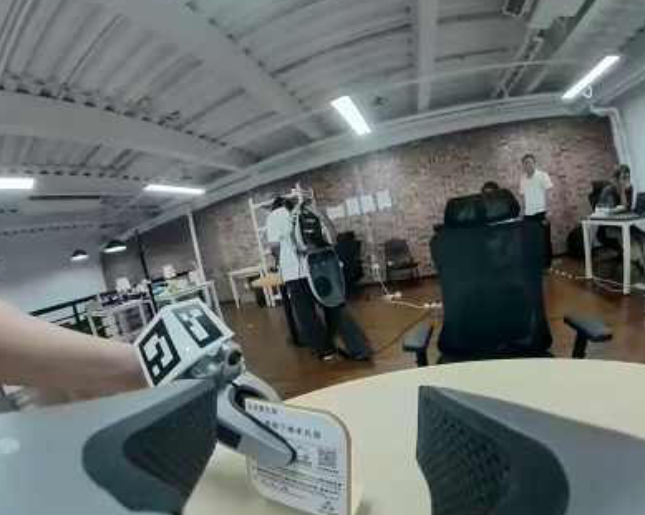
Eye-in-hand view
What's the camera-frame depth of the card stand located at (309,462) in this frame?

17.7 centimeters.

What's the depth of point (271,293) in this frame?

441.5 centimeters.

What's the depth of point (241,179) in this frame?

472.1 centimeters.

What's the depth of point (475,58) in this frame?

232.9 centimeters.

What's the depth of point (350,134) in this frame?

368.2 centimeters.

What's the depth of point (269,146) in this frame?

428.3 centimeters.

